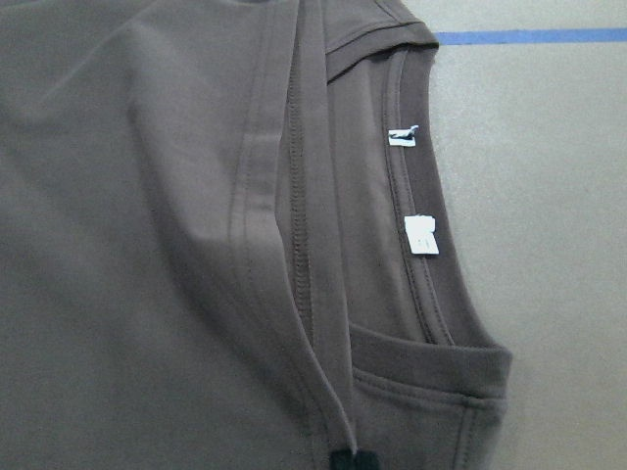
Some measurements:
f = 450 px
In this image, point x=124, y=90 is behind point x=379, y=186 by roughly 3 cm.
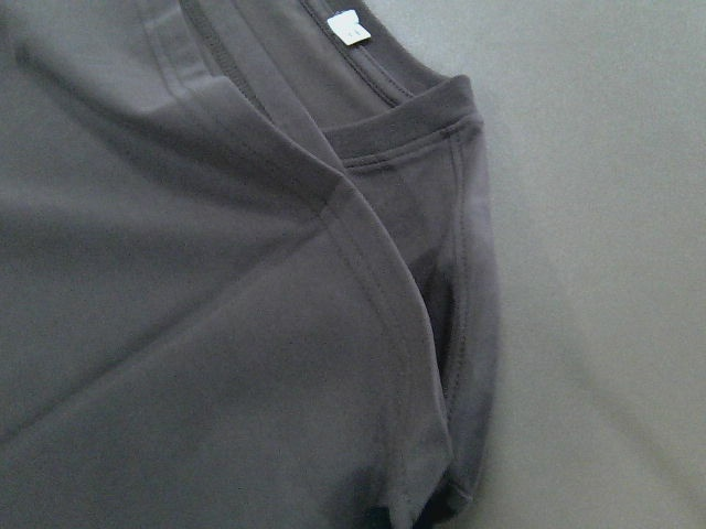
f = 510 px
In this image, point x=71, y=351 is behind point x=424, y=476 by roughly 3 cm.
